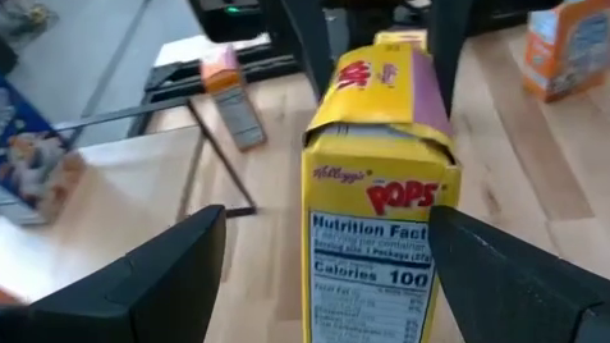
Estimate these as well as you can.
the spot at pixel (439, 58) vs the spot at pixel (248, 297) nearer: spot at pixel (439, 58)
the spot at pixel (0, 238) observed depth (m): 0.360
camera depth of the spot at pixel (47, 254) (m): 0.332
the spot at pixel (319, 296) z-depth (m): 0.133
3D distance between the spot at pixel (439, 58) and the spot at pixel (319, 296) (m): 0.096
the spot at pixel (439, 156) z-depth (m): 0.103
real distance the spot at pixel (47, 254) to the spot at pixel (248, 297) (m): 0.189
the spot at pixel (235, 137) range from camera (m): 0.542
